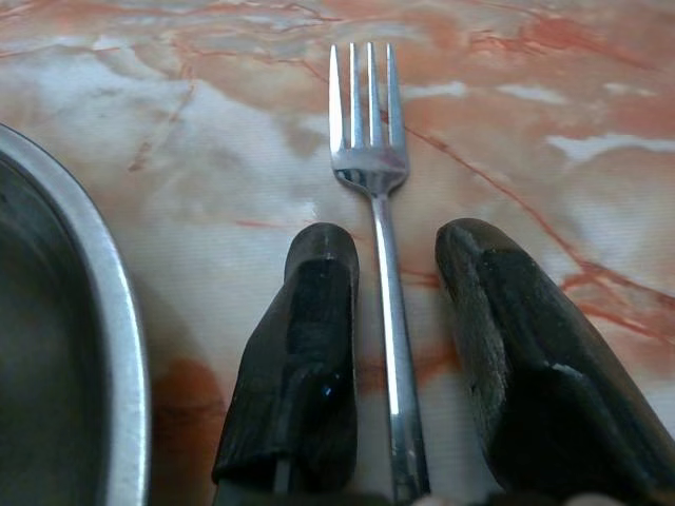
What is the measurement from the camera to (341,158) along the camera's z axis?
0.13 m

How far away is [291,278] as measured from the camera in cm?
7.4

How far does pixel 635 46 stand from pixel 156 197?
0.21 meters

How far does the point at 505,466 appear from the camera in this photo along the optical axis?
0.210 ft

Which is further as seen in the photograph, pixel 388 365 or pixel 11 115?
pixel 11 115

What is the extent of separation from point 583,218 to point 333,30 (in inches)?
4.92

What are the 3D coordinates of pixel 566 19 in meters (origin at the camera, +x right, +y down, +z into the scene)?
(0.100, -0.101, 0.186)

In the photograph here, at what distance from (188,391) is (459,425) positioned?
2.16 inches

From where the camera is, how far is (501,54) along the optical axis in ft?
0.56

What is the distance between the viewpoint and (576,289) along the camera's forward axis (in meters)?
0.10

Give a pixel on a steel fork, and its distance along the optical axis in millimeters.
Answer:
[368,157], 130 millimeters

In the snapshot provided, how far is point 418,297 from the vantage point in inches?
4.05

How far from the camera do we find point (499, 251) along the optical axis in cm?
9.2

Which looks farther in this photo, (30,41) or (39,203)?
(30,41)

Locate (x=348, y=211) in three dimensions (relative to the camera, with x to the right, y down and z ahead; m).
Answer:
(0.003, -0.011, 0.122)

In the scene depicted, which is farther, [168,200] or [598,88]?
[598,88]

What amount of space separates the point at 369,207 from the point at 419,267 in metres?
0.02

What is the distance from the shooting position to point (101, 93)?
155 millimetres
